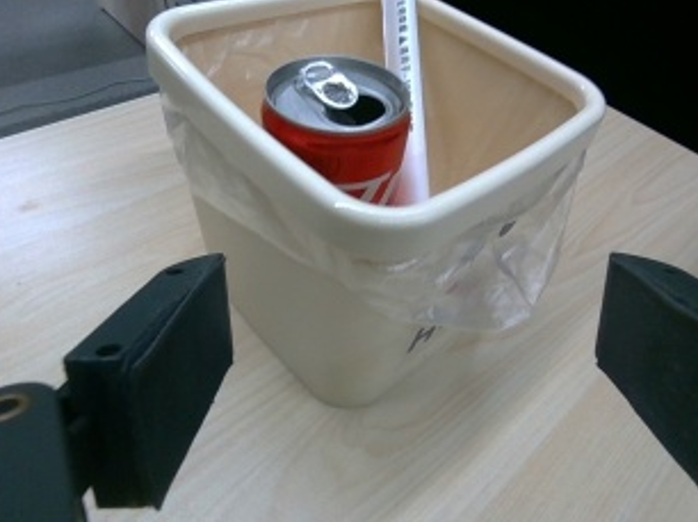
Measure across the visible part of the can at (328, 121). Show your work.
True size ≈ 5.3 cm
Opposite edges: (263, 105), (405, 140)
Size in pixels = √((405 − 263)² + (140 − 105)²) = 146 px
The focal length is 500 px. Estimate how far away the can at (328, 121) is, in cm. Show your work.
Distance = focal length × true size / size in pixels = 500 × 5.3 / 146 = 18.2 cm
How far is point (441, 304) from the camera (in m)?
0.19
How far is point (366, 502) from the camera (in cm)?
23.6
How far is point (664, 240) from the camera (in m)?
0.39
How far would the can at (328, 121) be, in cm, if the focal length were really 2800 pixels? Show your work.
Distance = focal length × true size / size in pixels = 2800 × 5.3 / 146 = 101.6 cm
